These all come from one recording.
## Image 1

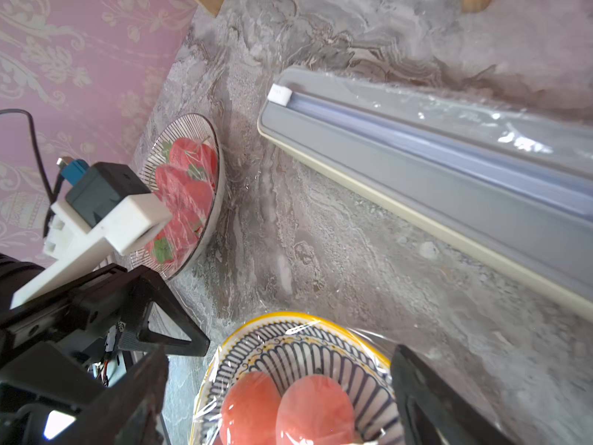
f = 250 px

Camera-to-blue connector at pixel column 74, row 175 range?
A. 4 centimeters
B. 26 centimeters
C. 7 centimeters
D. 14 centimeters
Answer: D
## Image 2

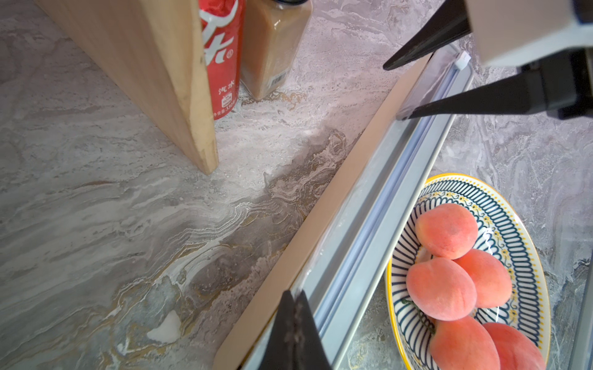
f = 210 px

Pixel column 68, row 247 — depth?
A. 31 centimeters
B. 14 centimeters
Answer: B
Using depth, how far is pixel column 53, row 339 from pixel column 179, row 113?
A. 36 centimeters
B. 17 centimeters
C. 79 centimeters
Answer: B
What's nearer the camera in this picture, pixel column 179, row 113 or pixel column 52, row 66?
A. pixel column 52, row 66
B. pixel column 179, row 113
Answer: B
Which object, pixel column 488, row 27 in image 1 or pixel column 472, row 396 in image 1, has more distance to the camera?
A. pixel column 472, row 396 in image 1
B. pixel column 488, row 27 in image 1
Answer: B
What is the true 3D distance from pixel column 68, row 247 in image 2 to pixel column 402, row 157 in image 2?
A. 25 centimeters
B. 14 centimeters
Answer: A
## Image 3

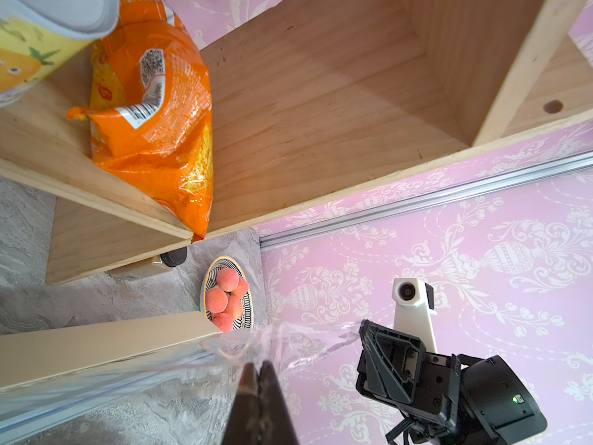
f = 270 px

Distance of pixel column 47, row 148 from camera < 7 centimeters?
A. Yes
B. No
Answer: B
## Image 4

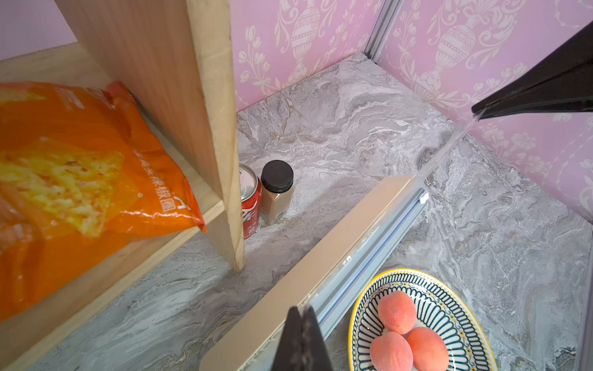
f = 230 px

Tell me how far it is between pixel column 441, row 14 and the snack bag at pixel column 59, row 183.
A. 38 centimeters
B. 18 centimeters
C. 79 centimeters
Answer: C
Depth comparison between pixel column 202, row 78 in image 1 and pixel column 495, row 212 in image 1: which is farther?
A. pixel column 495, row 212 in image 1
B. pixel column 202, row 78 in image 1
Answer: B
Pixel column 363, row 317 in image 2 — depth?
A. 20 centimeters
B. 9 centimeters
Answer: A
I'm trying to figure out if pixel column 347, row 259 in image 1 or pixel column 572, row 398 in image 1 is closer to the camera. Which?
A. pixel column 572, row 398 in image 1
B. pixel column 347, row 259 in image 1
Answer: A
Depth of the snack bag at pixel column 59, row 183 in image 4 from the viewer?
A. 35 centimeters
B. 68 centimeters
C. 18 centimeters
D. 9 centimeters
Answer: D
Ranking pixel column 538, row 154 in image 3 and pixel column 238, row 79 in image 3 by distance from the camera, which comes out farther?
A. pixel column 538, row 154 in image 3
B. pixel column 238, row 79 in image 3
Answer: A
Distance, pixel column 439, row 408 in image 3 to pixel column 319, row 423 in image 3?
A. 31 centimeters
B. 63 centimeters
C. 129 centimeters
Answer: B
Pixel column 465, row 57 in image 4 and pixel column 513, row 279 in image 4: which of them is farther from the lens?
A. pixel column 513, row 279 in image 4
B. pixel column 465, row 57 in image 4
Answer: B
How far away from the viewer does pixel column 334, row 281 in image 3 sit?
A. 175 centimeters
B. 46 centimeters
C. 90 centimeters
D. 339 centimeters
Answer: C
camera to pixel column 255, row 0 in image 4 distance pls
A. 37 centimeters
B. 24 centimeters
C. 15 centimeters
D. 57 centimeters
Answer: A
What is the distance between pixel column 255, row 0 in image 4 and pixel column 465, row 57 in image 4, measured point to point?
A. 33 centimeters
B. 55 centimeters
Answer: B
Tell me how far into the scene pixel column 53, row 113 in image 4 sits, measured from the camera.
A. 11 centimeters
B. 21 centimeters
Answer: A
